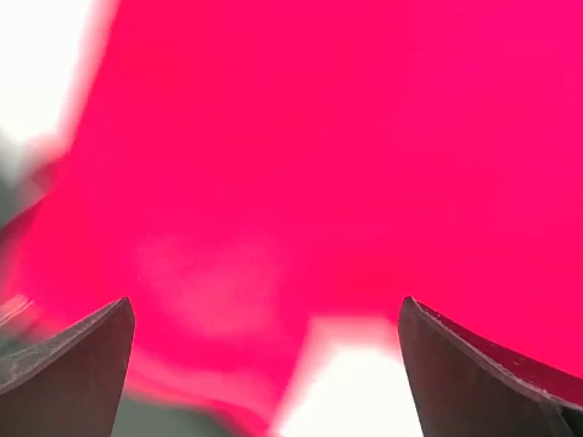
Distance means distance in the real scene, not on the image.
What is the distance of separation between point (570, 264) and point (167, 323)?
20.2cm

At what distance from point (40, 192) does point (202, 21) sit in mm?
137

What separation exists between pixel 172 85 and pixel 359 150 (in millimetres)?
105

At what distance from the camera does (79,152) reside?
0.880 feet

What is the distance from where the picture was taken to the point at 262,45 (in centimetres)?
24.0

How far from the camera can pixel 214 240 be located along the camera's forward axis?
0.252m

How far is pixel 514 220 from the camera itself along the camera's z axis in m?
0.217

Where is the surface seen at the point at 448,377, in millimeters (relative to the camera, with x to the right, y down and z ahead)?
(36, 37, 109)

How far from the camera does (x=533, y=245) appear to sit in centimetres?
21.6

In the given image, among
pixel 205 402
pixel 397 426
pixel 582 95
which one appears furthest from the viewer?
pixel 205 402

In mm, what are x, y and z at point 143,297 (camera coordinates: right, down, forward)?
(-84, 45, 263)

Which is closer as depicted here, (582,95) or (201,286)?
(582,95)

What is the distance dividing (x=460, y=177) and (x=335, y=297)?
8.2cm

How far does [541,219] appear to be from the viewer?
0.703ft

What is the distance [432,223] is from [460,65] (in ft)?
0.235

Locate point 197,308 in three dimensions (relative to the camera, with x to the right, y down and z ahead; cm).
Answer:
(-5.1, 4.9, 25.6)

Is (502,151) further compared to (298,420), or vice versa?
(298,420)

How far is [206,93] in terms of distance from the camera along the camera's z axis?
0.814 feet

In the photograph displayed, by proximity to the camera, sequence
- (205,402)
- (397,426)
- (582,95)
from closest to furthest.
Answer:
1. (582,95)
2. (397,426)
3. (205,402)

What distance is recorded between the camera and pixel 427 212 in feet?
0.741

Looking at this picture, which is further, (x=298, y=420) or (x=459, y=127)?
(x=298, y=420)

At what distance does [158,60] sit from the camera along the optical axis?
25.4cm

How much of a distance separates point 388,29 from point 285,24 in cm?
5.0
